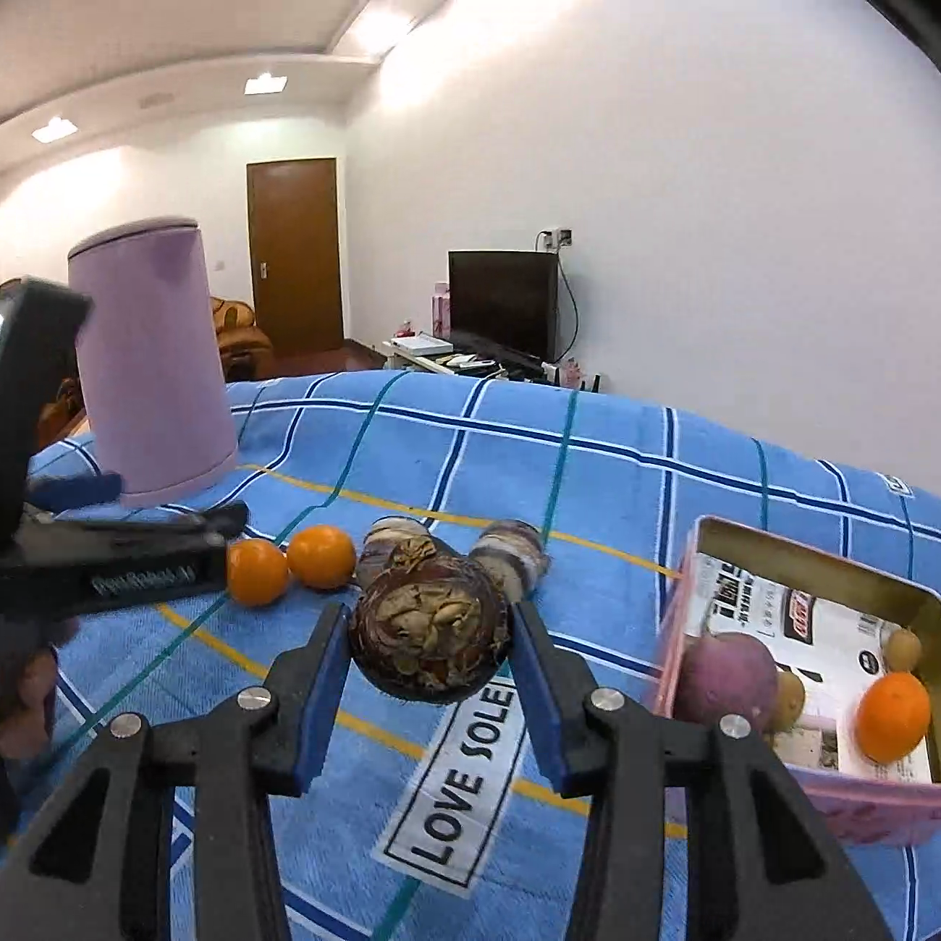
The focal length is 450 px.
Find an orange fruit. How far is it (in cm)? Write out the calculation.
Location: (322, 556)
Opposite edges: (321, 525), (321, 589)
Apparent size = 589 − 525 = 64 px
Real size ≈ 3.5 cm
Distance from the camera = focal length × real size / apparent size = 450 × 3.5 / 64 = 24.6 cm
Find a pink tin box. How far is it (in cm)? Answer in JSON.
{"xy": [785, 560], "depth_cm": 19.4}
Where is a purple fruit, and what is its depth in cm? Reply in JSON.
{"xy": [729, 674], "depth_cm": 12.2}
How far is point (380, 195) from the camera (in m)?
2.905
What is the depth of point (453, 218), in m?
2.167
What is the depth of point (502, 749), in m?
0.153
